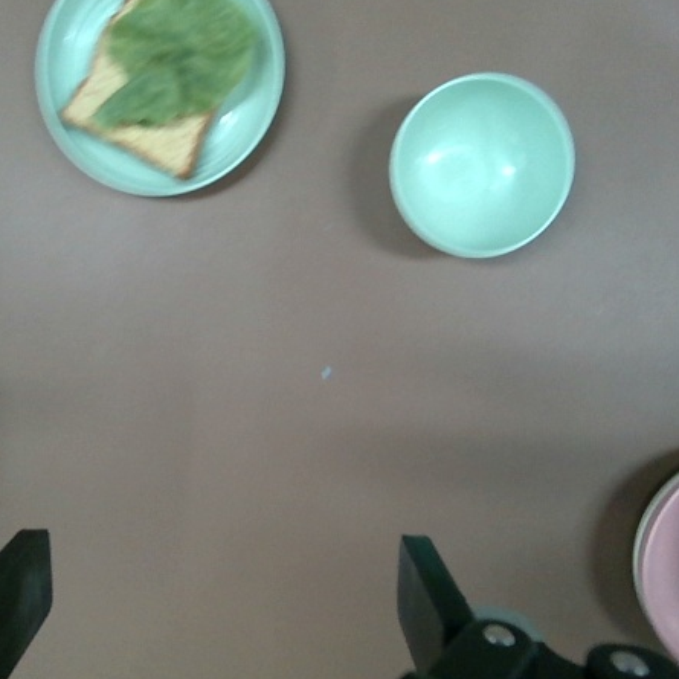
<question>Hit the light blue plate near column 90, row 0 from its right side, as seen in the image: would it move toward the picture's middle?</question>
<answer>no</answer>
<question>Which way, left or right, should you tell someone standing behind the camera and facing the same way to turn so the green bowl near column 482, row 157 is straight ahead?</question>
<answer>right</answer>
